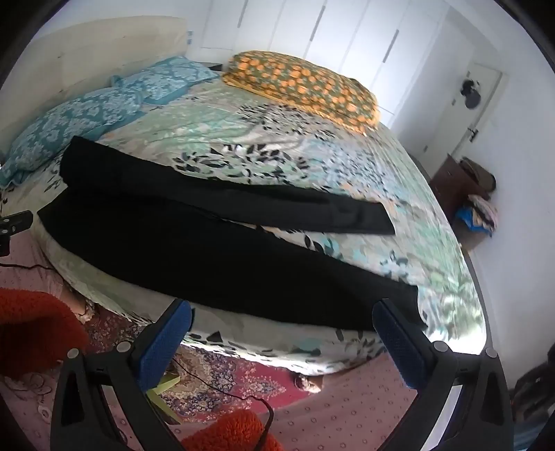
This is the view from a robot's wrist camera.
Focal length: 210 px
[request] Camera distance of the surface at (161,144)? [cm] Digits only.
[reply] 57.8
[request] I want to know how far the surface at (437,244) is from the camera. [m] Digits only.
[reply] 0.605
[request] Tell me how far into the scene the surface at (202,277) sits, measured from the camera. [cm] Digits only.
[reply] 34.2
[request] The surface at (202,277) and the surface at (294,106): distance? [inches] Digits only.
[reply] 44.5
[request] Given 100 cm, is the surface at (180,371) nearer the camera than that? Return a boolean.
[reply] true
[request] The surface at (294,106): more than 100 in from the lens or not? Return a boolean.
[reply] false
